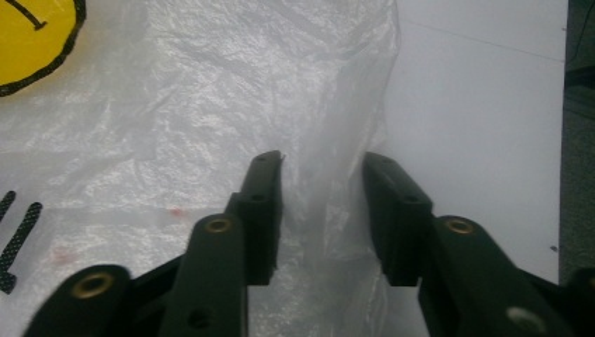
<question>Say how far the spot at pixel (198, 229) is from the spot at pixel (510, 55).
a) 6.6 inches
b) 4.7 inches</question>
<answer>a</answer>
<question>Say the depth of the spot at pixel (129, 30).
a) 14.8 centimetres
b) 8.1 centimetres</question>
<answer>a</answer>
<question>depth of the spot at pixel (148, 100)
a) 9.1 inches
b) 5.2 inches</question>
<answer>b</answer>
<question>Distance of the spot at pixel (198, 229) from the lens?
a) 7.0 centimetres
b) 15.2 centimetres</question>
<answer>a</answer>
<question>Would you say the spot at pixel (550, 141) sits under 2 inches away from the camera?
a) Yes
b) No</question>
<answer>b</answer>
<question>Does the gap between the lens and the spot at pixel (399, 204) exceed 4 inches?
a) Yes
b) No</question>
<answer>b</answer>
